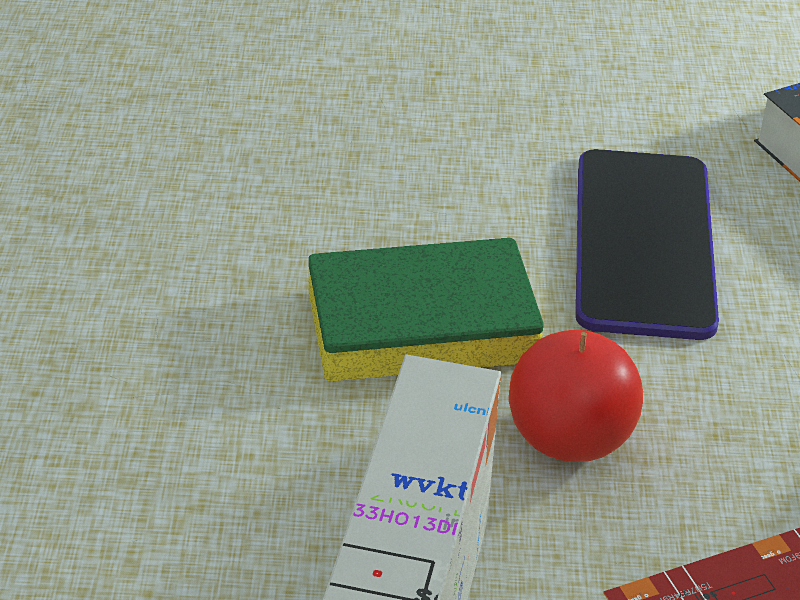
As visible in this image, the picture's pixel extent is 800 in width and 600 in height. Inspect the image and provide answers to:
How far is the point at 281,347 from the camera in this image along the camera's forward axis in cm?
82.5

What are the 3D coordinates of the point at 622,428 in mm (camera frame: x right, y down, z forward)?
(100, 58, 744)

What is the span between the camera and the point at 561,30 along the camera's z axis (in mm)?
1053

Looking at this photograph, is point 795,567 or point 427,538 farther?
point 795,567

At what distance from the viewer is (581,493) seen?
2.485 ft

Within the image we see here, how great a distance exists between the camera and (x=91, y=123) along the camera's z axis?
0.963 metres

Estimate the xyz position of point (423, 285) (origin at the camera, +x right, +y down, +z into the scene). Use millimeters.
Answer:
(12, -7, 824)

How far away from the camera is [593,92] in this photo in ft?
3.287

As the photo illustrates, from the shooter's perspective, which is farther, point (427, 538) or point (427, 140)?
point (427, 140)

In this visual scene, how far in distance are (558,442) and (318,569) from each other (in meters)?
0.121

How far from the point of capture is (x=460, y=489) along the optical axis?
62.9 centimetres

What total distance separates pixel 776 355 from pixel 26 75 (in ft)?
1.556

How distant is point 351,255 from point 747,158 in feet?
0.851

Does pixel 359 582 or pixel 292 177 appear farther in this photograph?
pixel 292 177

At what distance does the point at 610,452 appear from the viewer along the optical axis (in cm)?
75.8

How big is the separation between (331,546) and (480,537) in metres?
0.066

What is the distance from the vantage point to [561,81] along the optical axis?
1.010 metres
